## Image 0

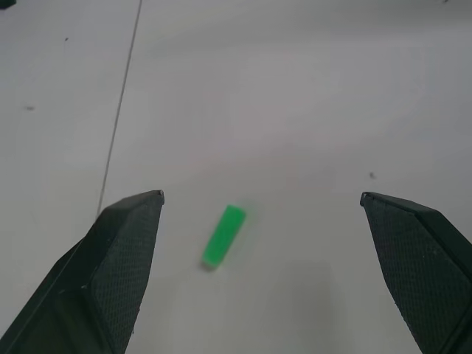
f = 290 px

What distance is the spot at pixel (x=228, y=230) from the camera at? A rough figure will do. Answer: about 6 inches
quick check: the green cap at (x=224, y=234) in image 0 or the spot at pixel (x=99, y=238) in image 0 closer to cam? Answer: the spot at pixel (x=99, y=238) in image 0
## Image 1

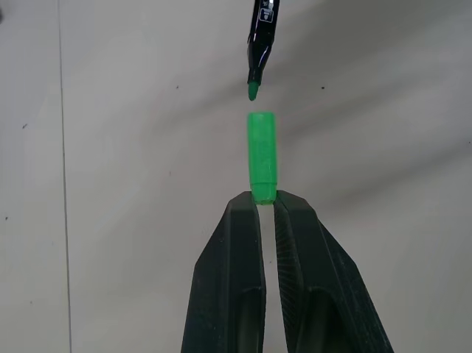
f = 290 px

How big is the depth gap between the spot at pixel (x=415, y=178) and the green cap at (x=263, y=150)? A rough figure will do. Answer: about 2 inches
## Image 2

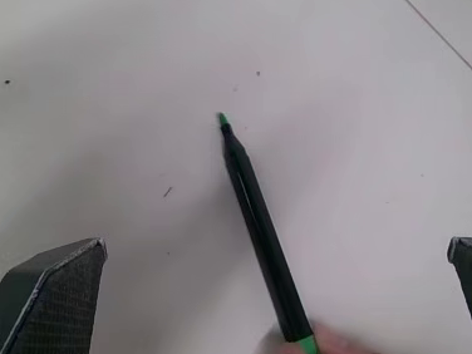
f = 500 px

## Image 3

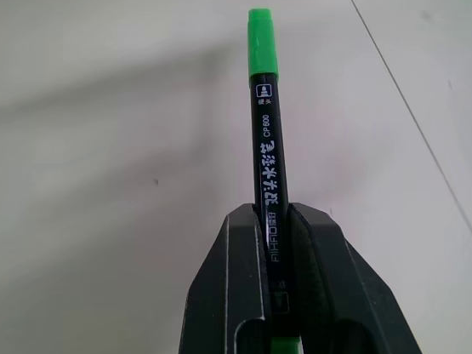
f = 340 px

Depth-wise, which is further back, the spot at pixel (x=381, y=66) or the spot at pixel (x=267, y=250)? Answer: the spot at pixel (x=381, y=66)
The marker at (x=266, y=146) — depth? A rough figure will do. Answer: about 4 inches
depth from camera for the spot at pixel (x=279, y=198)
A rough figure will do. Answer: about 4 inches
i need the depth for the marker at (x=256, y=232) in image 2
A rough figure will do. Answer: about 8 inches
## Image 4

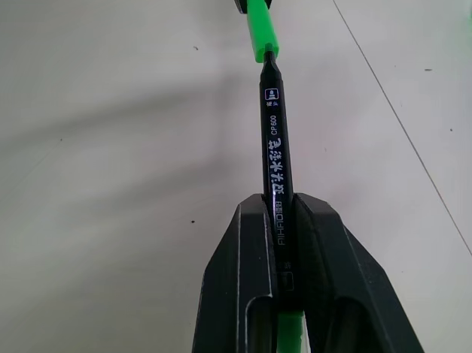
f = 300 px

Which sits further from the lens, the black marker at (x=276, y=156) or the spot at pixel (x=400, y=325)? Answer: the black marker at (x=276, y=156)
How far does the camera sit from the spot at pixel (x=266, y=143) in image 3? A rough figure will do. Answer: about 4 inches
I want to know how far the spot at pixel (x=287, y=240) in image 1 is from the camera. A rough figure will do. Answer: about 3 inches
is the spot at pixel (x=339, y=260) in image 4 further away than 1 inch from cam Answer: yep
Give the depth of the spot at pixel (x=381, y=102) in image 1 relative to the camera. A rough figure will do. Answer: about 7 inches
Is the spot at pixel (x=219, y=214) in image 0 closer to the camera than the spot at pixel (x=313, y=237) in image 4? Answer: nope
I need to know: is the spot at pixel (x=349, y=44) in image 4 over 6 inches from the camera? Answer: yep
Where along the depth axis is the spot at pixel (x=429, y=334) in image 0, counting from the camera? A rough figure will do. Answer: about 3 inches
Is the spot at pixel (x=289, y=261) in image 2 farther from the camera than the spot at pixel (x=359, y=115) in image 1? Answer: yep
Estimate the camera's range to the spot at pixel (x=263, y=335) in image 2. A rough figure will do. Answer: about 8 inches
